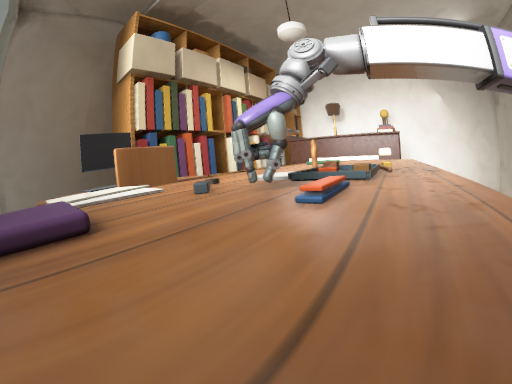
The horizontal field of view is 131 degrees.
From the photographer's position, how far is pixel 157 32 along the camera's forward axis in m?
1.91

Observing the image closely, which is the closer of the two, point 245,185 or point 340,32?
point 245,185

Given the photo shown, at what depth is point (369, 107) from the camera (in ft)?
13.07

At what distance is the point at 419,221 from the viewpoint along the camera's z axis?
0.12 meters

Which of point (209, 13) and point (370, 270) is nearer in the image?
point (370, 270)

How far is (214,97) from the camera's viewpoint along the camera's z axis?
112.02 inches

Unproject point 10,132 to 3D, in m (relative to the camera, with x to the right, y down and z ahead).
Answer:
(-2.467, -0.598, 1.193)

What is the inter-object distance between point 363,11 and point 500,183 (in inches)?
161.50

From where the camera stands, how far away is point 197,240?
140 millimetres

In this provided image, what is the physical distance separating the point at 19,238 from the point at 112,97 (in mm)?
2633

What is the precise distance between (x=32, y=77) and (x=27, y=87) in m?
0.13

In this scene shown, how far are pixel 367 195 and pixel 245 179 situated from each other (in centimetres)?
41.0

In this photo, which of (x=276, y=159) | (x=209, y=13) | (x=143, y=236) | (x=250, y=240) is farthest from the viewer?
(x=209, y=13)

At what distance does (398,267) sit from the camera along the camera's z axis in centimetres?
7.7

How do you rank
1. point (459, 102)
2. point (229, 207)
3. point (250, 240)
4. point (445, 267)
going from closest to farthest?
point (445, 267)
point (250, 240)
point (229, 207)
point (459, 102)

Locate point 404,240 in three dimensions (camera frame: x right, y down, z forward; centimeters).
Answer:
(8.1, 2.6, 10.1)

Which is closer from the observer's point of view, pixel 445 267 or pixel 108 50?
pixel 445 267

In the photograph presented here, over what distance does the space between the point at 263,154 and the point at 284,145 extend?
3.5 cm

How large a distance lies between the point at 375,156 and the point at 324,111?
6.729 ft

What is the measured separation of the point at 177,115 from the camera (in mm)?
2152

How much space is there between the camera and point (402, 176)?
37.8 cm

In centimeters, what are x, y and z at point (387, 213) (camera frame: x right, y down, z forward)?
(10.4, 1.7, 15.4)

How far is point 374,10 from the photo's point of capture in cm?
217.1
